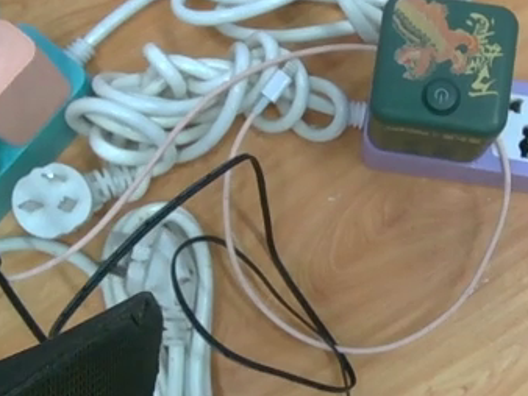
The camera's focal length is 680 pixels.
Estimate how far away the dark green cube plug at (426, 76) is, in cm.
27.6
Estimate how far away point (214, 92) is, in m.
0.313
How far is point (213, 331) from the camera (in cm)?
33.9
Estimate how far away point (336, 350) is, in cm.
33.2
